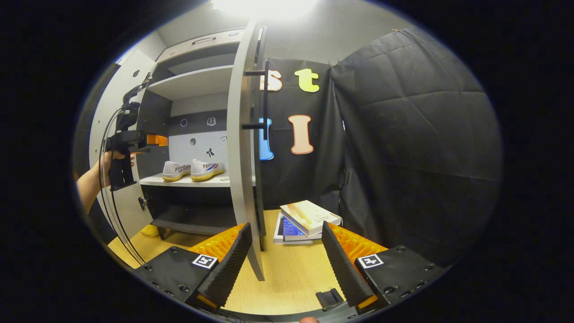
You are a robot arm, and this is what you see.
does the point at 348,155 sit further than 240 cm away from the lens
True or false?
False.
Quick one: depth of the point at 321,219? Measure in cm. Tell me briefly.
Approximately 66.7 cm.
So how far away from us is the point at 371,98 in this picture? Measure in cm. Tell me briefly.
Looks like 57.9 cm.
In this picture, how far from the camera is the point at 234,243? Measure in cm. Tell me briefly.
10.3 cm or so.
From where this photo was taken, how far away is the point at 346,71? Measure in cm. Tell me briefly.
Around 69.6 cm.
Looking at this photo, what's the depth of the point at 285,103? Measure in cm. Answer in a sentence.
It's 90.2 cm away.
Let me know the depth of the point at 310,104. Measure in cm. Tell me briefly.
Roughly 93.6 cm from the viewpoint.
The point at 346,71 to the point at 371,98, how far? Measure in cm. Tell me briefly.
Best guess: 36.2 cm.
